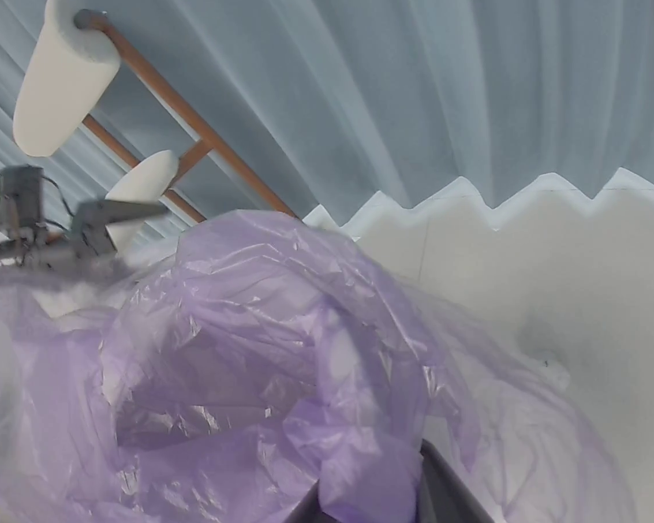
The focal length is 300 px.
Taking depth into account, the surface at (443,215) and the surface at (516,52) are 0.39 meters apart.
In this image, the depth of the surface at (389,90) is roughly 0.50 meters.
From the viewpoint of this photo, the surface at (164,163) is 0.53 meters away.
